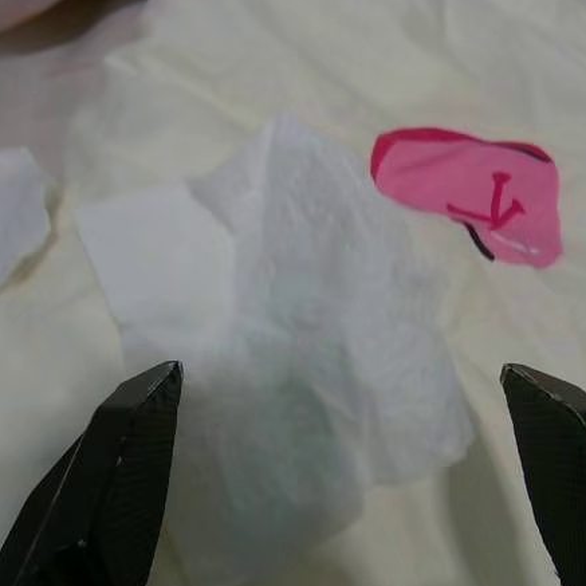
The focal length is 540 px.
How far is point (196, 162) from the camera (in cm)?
15.1
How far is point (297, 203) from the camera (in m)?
0.136
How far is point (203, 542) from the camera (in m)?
0.108
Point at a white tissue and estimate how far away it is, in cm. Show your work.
Location: (268, 272)
Endpoints: (199, 179), (353, 518)
Size in the image = sqrt((353 - 199)**2 + (518 - 179)**2) = 372 px
True size ~ 9.3 cm
Distance = focal length * true size / size in the image = 540 * 9.3 / 372 = 13.5 cm
